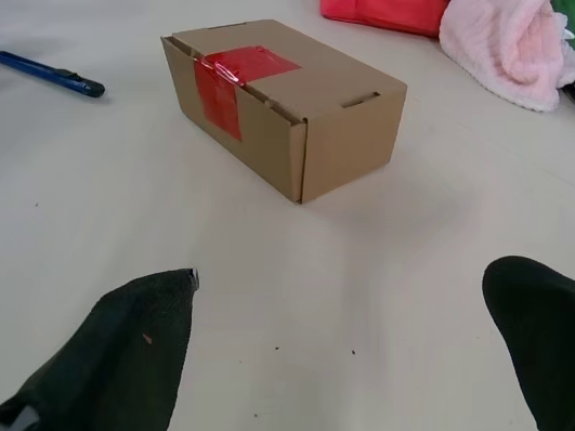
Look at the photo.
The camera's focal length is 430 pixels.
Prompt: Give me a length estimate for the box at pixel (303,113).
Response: ~17.2 centimeters

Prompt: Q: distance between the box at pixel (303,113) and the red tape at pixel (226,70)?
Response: ~6.5 centimeters

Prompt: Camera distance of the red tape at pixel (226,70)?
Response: ~26.2 centimeters

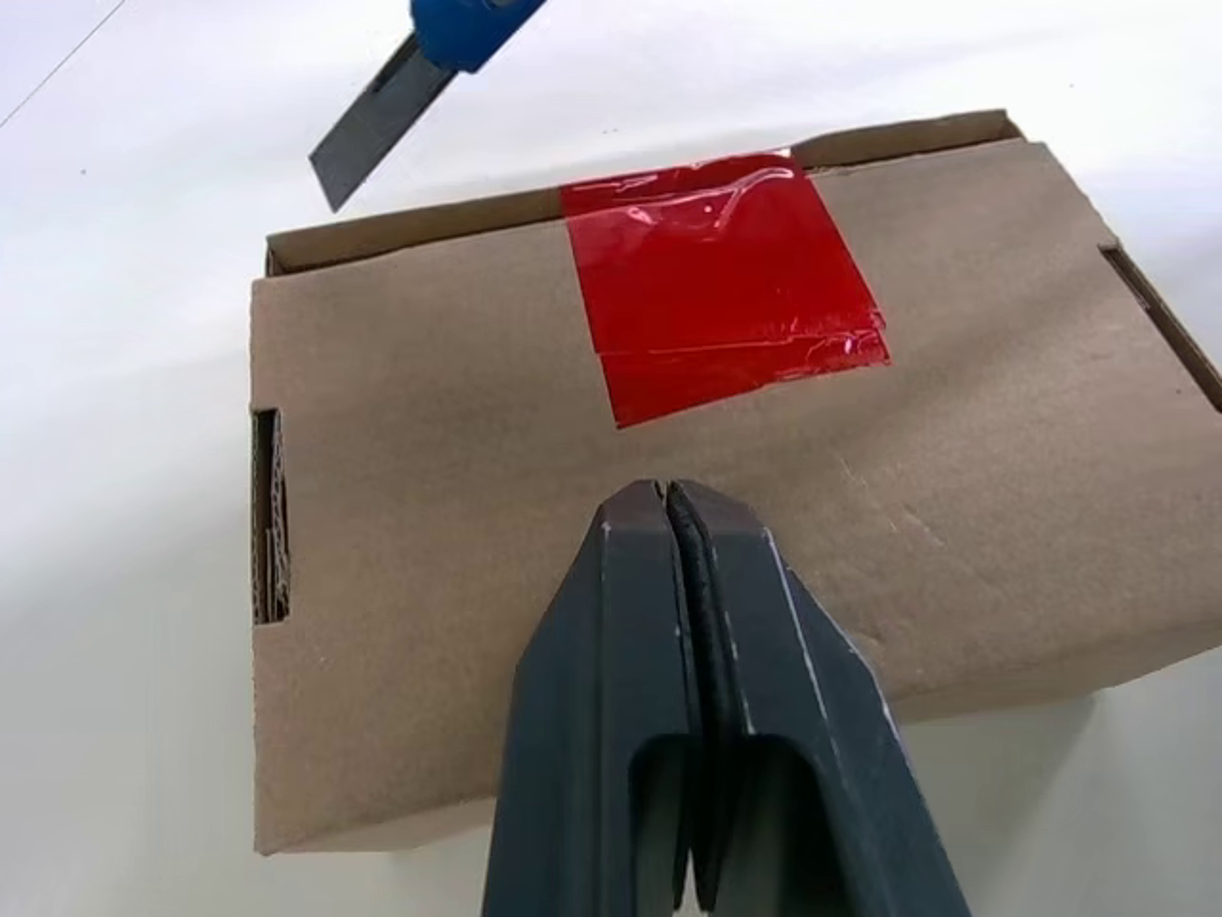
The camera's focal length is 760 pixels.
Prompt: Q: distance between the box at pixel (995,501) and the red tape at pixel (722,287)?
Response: ~5.2 centimeters

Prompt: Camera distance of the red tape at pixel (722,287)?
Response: ~12.2 centimeters

